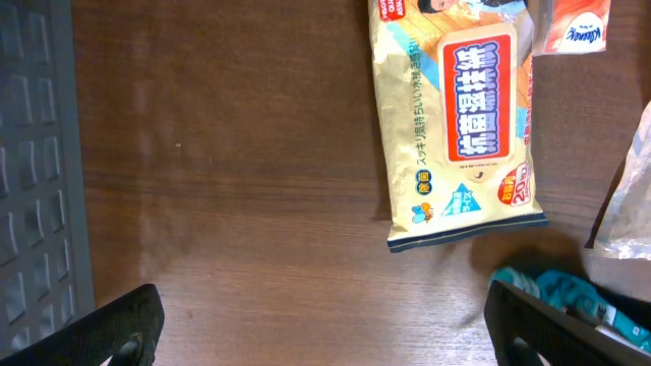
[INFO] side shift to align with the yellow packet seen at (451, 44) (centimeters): right 9
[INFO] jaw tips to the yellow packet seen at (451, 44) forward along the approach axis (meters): 0.18
